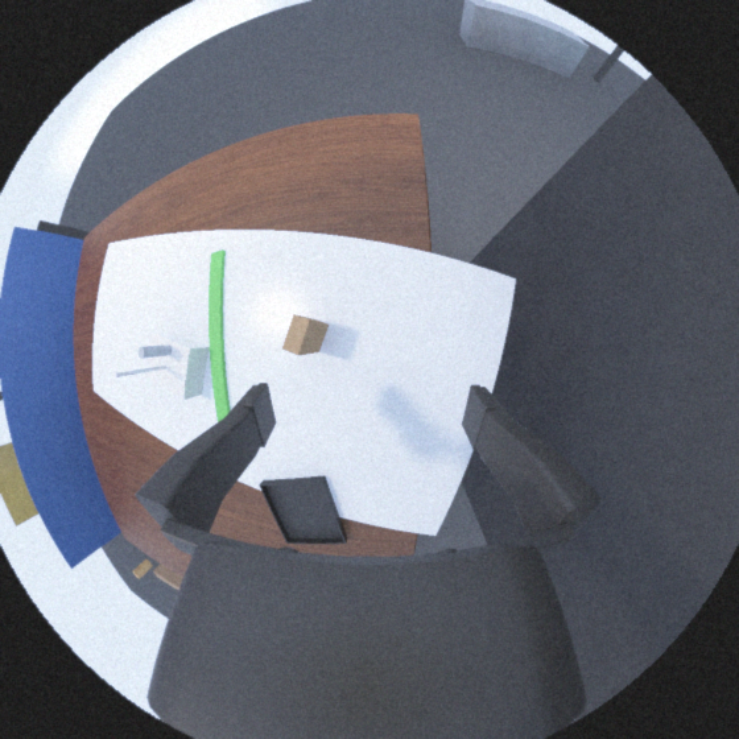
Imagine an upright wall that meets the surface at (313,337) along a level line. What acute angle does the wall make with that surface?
0 deg
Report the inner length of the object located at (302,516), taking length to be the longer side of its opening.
86 millimeters
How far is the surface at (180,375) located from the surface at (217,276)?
111 millimeters
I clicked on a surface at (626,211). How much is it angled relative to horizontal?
90 deg
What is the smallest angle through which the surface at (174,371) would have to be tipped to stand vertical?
90 deg
